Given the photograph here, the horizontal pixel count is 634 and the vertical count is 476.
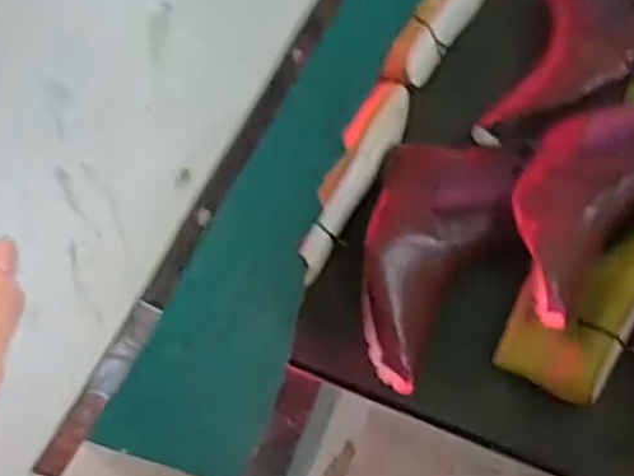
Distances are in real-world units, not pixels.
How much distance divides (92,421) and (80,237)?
0.12m

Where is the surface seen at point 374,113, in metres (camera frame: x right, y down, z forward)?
(0.060, -0.122, 0.740)

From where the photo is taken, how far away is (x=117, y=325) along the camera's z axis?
42.9cm

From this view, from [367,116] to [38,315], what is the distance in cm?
43.2

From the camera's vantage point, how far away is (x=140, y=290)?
436mm

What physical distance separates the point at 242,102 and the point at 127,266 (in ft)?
0.40

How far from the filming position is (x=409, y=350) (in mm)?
706

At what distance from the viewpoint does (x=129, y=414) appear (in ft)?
1.52

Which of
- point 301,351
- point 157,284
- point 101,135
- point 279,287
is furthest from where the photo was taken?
point 301,351

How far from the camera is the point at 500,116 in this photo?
75.1cm

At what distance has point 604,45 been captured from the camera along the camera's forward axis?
2.484ft

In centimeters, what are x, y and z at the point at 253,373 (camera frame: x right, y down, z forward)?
(-4.6, 10.4, 56.8)

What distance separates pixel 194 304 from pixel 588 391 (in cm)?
36.4

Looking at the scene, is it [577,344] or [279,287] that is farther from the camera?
[577,344]

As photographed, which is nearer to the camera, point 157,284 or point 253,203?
point 157,284

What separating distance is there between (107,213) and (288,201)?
0.641 ft

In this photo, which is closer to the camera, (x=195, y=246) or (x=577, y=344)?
(x=195, y=246)

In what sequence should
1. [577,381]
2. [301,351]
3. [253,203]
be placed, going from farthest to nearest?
[301,351] > [577,381] > [253,203]

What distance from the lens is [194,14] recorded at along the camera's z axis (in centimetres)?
40.0

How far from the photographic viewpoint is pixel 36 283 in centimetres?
35.7

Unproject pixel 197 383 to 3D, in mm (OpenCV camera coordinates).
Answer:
(-79, 101, 514)

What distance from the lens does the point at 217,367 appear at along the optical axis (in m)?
0.53

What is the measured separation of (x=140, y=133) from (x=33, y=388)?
0.14m
